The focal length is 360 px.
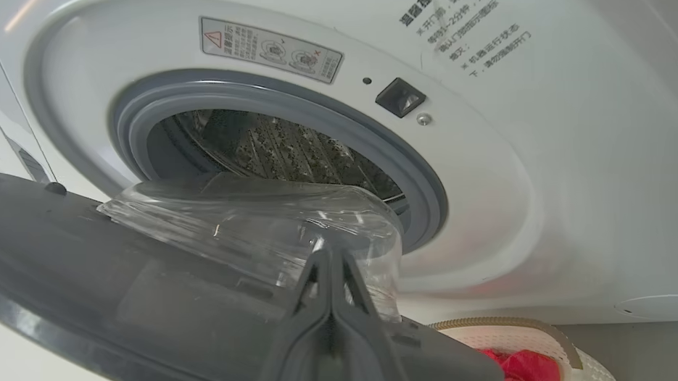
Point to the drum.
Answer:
[290, 151]

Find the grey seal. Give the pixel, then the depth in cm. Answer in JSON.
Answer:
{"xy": [421, 181], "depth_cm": 25.4}

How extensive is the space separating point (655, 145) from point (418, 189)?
0.134m

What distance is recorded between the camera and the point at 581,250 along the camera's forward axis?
0.268 metres

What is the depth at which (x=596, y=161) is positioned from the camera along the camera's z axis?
176 millimetres

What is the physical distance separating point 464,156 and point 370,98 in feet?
0.233

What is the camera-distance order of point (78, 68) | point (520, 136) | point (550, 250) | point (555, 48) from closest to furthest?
point (555, 48) < point (520, 136) < point (78, 68) < point (550, 250)

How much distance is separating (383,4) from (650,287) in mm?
343

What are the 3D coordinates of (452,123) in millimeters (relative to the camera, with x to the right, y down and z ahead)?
(59, -35, 191)

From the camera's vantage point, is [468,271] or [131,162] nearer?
[131,162]

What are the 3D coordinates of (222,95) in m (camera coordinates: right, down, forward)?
(-0.070, -0.057, 0.212)

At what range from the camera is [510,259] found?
330 mm

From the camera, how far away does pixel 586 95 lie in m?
0.146

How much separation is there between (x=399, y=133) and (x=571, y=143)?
0.085 meters

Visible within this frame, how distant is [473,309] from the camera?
49.0 centimetres

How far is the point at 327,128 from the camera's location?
0.717 feet

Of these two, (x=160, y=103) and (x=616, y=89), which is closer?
(x=616, y=89)

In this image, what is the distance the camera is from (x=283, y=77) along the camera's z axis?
0.614 feet

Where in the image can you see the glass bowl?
[246,224]

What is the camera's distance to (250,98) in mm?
209
